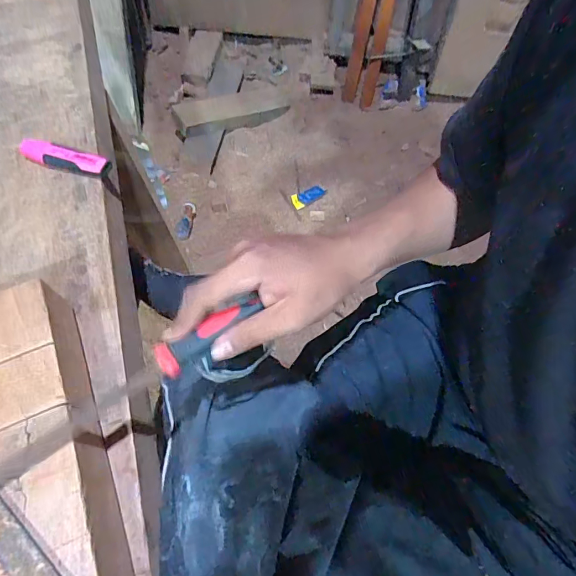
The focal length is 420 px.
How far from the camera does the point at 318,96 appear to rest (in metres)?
1.610

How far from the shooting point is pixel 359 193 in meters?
1.429

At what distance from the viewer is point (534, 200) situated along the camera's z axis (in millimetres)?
425

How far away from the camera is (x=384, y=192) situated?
4.722 ft

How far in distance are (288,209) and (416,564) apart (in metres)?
1.179

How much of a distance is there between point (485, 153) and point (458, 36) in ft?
4.331

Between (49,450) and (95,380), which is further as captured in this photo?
(95,380)

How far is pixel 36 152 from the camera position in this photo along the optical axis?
0.471 m

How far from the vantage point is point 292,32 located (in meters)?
1.726

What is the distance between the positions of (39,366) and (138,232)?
23.37 inches

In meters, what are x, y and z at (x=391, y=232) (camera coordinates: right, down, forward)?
(0.087, -0.047, 0.348)

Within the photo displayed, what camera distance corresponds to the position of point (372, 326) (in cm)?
48.3

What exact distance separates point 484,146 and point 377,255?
0.608 ft

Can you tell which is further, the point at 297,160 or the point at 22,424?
the point at 297,160

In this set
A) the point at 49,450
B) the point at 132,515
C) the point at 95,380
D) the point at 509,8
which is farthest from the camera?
the point at 509,8

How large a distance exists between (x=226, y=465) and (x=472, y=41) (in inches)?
65.19

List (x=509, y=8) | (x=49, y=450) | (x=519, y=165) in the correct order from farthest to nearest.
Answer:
(x=509, y=8) → (x=519, y=165) → (x=49, y=450)

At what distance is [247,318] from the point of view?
1.023ft

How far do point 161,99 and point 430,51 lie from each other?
3.449ft

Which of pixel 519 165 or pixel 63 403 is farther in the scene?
pixel 519 165

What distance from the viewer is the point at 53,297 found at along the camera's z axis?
0.368m

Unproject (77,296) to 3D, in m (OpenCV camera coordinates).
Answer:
(-0.202, 0.008, 0.404)

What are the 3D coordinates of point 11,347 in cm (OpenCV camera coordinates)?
(-21.1, 4.6, 32.3)
